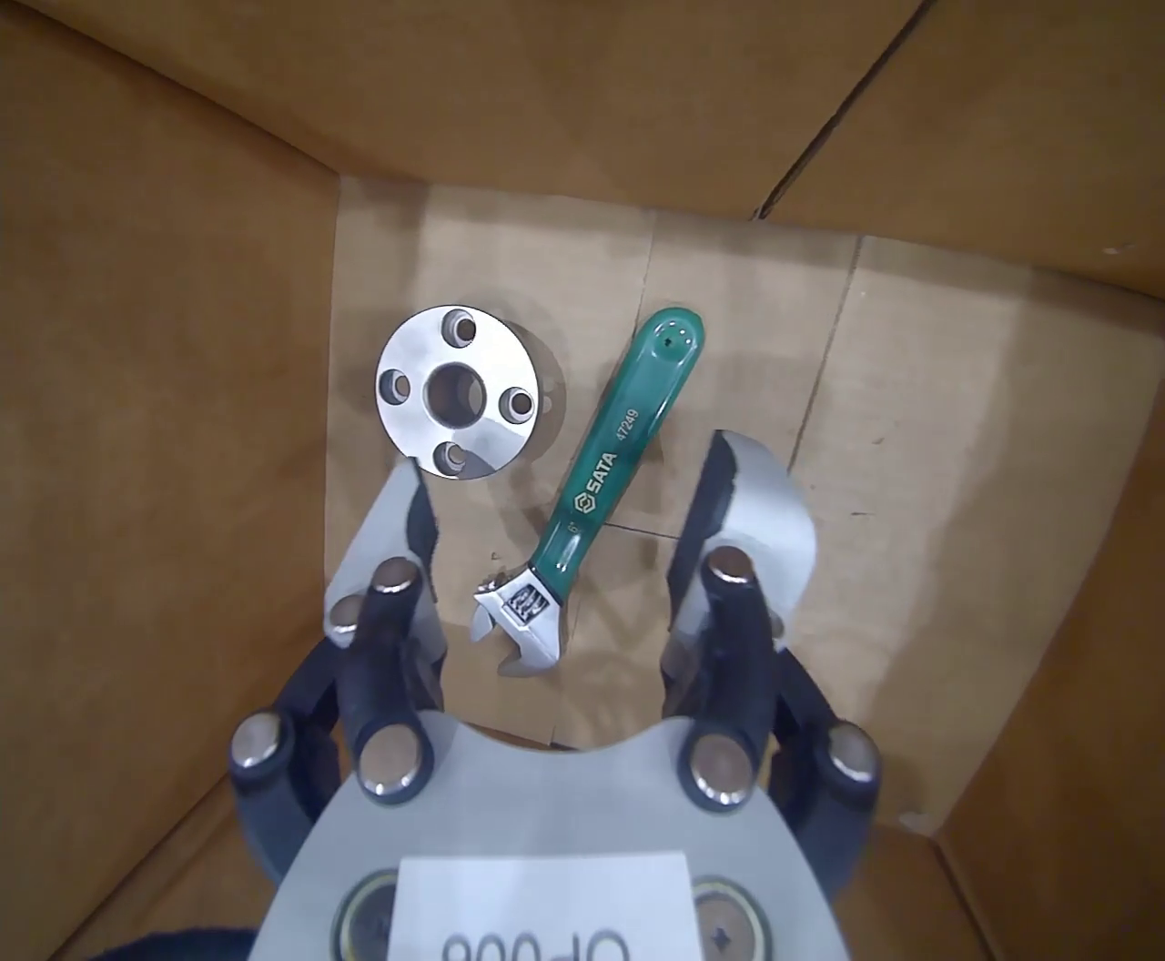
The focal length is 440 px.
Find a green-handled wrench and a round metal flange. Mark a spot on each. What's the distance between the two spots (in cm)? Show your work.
Green-handled wrench: at (528, 599), depth ≈ 16.8 cm
Round metal flange: at (459, 399), depth ≈ 15.0 cm
Gap across the image ≈ 7.7 cm
Depth gap = 16.8 − 15.0 = 1.8 cm
Total distance = √(gap across the image² + depth gap²) = √(7.7² + 1.8²) = 7.9 cm
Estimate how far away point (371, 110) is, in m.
0.101
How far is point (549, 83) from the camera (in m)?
0.080
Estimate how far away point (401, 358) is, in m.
0.139
